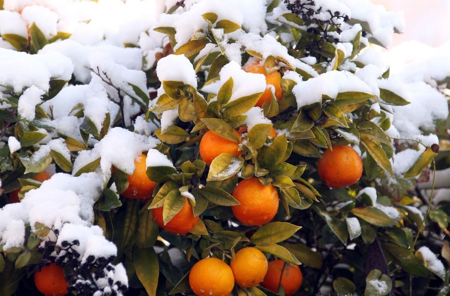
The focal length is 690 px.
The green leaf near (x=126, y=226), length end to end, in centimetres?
Approximately 8.2 centimetres.
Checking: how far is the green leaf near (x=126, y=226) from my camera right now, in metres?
Approximately 0.960 metres.
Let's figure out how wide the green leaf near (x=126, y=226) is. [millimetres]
Approximately 37 millimetres.
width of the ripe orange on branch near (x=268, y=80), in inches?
Approximately 2.7 inches.
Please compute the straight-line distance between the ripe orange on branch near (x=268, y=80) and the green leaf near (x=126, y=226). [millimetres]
Approximately 287 millimetres.
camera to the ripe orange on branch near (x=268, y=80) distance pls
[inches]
Approximately 38.3 inches.
